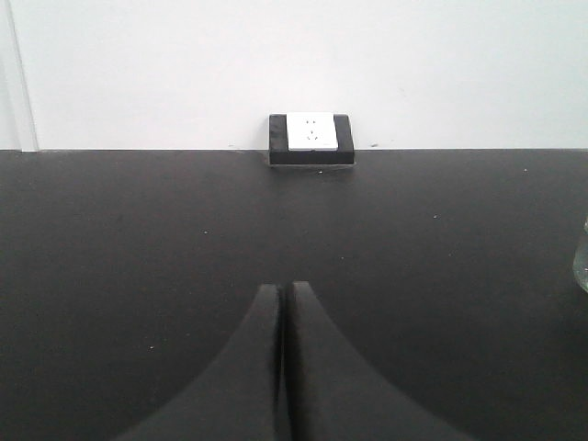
Q: In this picture, how far from the camera is pixel (220, 405)? A rough figure will do. Answer in a sentence.
A: It's about 7 cm away.
Q: Please report the distance between the lens and the jar at (581, 262). A rough figure will do. Tell me briefly.
A: Somewhere near 45 cm.
Q: I want to know how far pixel (356, 334) is from the socket at (310, 138). A rough figure will do. Tell me briefly.
A: ~46 cm
